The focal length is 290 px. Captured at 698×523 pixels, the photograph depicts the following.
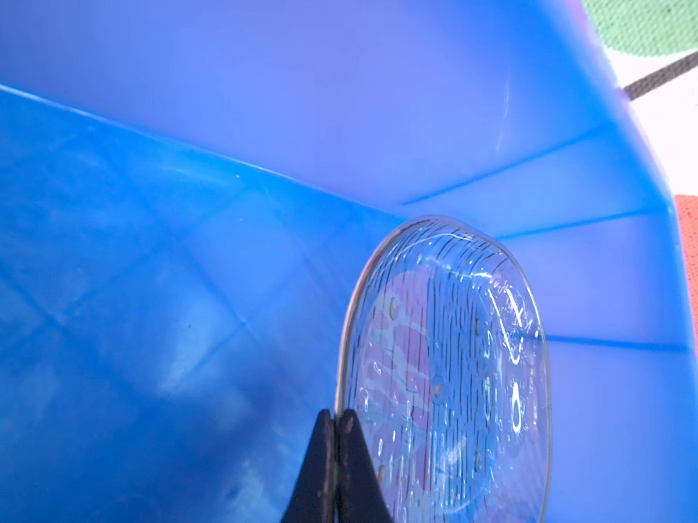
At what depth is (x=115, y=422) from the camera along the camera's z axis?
3.08 inches

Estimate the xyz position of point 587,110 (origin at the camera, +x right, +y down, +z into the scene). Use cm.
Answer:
(6.7, -4.0, 8.5)

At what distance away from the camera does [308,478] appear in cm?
6.6

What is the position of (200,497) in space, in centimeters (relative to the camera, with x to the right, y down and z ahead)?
(-4.6, 6.8, 9.0)

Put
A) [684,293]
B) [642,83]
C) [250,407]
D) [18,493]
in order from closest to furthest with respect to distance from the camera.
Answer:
1. [18,493]
2. [250,407]
3. [684,293]
4. [642,83]

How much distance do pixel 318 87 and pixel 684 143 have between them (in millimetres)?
255

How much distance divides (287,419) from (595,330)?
0.535 feet

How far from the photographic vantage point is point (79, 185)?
7.7cm

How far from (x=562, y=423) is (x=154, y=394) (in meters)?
0.20

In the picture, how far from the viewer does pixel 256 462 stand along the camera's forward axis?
0.10 meters

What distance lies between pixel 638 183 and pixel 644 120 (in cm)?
11.7

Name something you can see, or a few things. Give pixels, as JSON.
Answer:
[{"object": "clear textured rounded-square glass plate", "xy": [445, 362]}]

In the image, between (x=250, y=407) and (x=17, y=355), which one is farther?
(x=250, y=407)

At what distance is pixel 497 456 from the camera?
162 mm

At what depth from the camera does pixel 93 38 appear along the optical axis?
0.06 m

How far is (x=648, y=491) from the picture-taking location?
0.459 feet

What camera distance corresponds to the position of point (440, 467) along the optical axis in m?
0.15

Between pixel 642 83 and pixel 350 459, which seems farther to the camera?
pixel 642 83
